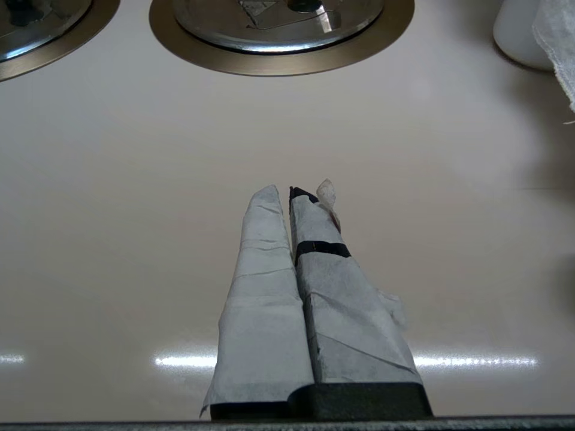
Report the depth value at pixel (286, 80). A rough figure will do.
around 36 cm
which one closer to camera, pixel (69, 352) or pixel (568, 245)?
pixel (69, 352)
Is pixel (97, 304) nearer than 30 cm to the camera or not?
yes
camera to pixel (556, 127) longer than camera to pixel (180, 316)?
yes
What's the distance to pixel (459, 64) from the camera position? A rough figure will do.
around 39 cm
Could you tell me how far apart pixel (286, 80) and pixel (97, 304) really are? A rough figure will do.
around 25 cm
